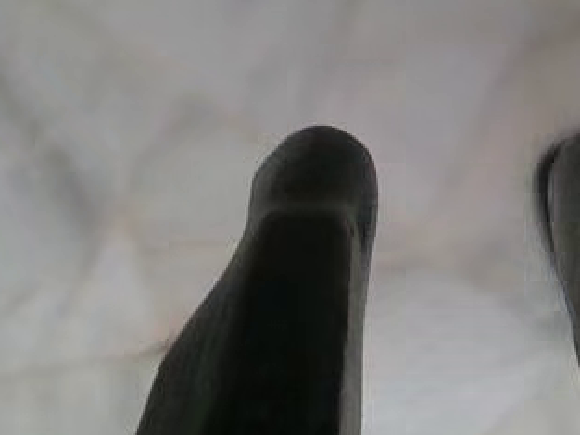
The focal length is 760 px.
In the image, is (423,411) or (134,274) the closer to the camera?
(423,411)

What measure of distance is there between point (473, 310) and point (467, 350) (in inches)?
1.36

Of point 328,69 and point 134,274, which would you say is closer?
point 328,69

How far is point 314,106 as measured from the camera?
2.045ft

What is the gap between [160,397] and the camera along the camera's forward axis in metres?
0.082

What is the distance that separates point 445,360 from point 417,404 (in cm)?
4.6

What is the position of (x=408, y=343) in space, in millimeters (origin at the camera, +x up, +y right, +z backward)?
(-104, 99, -631)

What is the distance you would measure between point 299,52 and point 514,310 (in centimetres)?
27.3

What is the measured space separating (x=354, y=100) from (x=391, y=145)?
0.156ft

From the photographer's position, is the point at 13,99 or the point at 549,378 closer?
the point at 549,378

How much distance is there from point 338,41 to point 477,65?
115 millimetres

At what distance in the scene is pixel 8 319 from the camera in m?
0.772

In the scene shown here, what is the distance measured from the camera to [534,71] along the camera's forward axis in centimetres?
55.6

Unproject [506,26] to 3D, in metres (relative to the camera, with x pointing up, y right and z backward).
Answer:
(0.147, 0.167, -0.556)

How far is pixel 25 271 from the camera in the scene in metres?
0.754

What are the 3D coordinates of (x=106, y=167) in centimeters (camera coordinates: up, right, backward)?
(4.6, -16.0, -69.9)

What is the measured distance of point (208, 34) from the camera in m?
0.641

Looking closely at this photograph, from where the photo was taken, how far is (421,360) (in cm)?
62.9

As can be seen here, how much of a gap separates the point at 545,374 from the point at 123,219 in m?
0.388

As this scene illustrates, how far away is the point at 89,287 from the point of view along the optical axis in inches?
28.75

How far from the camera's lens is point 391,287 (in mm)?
628
